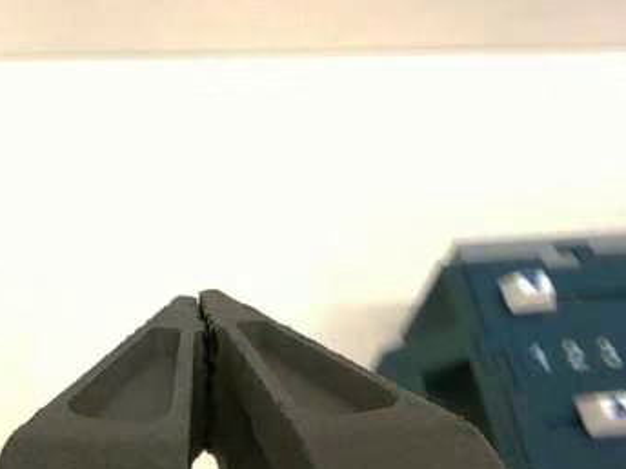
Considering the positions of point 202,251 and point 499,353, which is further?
point 202,251

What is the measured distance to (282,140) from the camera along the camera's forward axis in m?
0.527

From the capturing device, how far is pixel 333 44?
56.9 centimetres

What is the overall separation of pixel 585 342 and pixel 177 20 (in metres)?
0.320

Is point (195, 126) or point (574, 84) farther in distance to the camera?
point (574, 84)

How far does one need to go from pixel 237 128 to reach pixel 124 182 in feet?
0.284

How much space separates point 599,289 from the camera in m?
0.393

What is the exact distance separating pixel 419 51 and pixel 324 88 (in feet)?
0.261

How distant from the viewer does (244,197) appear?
497 millimetres

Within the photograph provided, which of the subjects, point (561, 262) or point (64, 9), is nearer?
point (561, 262)

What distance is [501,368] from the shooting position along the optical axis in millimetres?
364

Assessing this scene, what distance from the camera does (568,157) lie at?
552mm

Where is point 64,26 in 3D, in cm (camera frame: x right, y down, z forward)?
(-16.9, -14.3, 51.3)

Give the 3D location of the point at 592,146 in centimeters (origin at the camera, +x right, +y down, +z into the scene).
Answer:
(17.8, -5.9, 56.0)

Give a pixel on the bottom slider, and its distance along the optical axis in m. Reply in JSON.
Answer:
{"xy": [608, 411], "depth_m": 0.346}

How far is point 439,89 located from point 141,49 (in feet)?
0.688

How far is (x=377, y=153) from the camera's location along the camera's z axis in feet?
1.743

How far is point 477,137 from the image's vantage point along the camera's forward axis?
1.806ft
